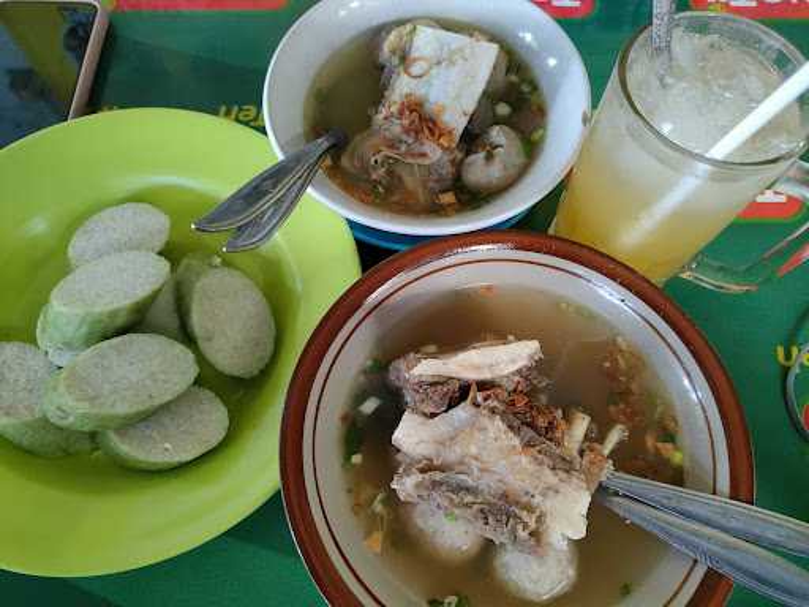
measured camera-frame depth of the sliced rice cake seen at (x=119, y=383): 41 cm
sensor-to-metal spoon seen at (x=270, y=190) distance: 44 cm
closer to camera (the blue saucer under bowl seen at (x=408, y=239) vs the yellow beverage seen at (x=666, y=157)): the yellow beverage
